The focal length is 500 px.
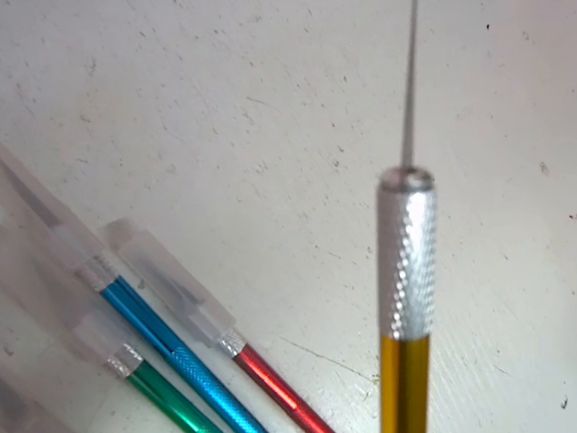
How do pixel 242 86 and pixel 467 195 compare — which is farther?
pixel 467 195

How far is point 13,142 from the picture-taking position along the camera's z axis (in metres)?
0.167

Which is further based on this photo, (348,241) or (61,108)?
(348,241)

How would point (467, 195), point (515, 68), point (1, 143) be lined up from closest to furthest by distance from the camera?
point (1, 143)
point (467, 195)
point (515, 68)

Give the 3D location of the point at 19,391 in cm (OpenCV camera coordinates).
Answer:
(-7.3, 4.7, 15.5)

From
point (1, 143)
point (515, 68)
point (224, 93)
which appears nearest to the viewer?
point (1, 143)

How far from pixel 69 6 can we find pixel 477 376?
20.3cm

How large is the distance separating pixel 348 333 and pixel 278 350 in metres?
0.030

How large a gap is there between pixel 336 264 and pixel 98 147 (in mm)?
88

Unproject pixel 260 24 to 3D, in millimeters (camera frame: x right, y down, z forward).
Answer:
(-8, -67, 204)

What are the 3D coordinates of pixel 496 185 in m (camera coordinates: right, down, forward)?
(0.106, -0.015, 0.241)

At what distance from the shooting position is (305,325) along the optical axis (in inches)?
7.49

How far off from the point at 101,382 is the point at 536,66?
0.828ft

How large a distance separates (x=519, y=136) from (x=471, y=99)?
36 millimetres

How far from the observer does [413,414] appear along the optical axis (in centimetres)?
7.5

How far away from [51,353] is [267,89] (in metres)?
0.110

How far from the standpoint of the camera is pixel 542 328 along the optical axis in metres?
0.238

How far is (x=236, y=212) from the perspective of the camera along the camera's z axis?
0.616 feet

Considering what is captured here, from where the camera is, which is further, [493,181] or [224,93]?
[493,181]

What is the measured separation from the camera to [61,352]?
15.9cm

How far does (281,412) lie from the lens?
0.592 feet

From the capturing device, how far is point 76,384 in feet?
0.524

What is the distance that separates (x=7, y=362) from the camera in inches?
6.11
